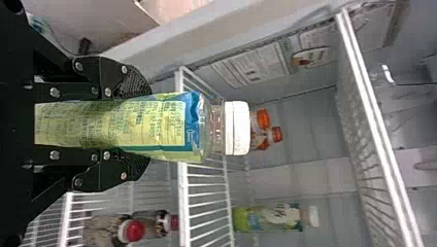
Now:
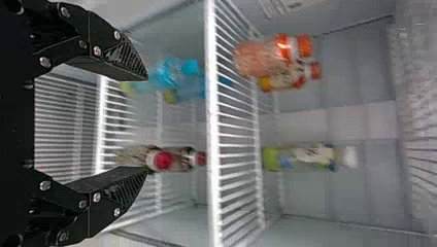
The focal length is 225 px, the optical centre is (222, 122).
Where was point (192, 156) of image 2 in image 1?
[165, 221]
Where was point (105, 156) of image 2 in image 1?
[71, 229]
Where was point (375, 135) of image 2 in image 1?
[336, 189]
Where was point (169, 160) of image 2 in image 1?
[141, 230]
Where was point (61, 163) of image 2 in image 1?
hidden
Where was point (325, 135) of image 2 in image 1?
[292, 190]
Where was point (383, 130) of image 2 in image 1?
[343, 184]
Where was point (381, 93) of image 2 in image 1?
[337, 148]
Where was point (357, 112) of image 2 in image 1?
[318, 168]
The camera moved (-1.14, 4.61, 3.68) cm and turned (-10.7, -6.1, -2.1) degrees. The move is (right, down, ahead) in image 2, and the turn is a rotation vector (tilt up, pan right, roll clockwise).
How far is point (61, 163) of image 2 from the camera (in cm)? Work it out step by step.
Same point in image 1: hidden, so can't triangulate
Depth ≈ 81.7 cm
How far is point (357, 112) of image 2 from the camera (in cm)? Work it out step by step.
Same point in image 1: (318, 168)
Lens distortion: small
With the camera's turn undone = (318, 168) rotated by (10.7, 6.1, 2.1) degrees = (344, 131)
Disparity in y = 131 - 112 = 19 px
Pixels from centre = 131 - 122 = 9 px
Depth = (focal length * move down - pixels from centre * move ahead) / disparity = (225 * 4.61 - 9 * 3.68) / 19 = (1037.25 - 33.12) / 19 = 1004.13 / 19 = 52.8 cm
